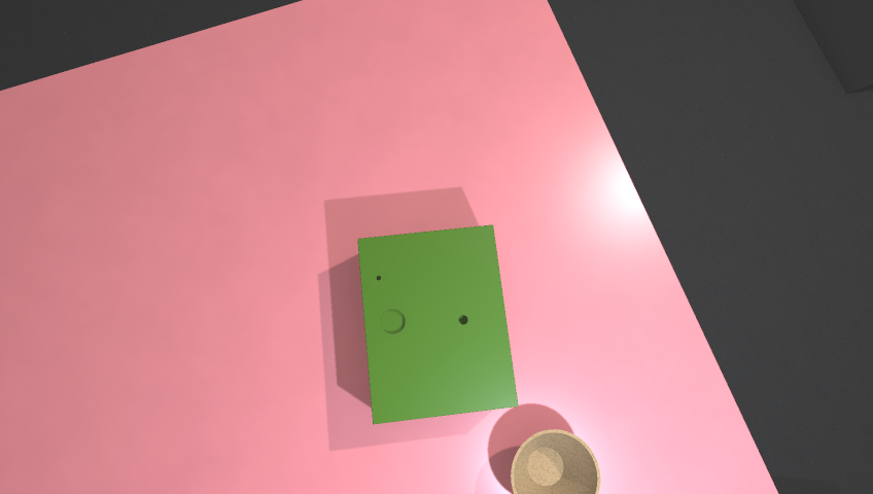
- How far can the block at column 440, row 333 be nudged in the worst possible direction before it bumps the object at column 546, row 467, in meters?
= 0.042
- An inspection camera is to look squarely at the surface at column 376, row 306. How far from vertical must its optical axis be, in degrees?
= 0
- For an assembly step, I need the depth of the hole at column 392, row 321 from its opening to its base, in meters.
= 0.005
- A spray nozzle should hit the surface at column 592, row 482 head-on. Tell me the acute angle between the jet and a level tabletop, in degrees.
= 26
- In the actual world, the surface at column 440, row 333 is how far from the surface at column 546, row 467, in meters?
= 0.227
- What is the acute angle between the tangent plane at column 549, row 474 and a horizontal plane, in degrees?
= 0
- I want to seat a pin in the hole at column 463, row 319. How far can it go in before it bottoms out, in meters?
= 0.010
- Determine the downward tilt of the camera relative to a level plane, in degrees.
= 79
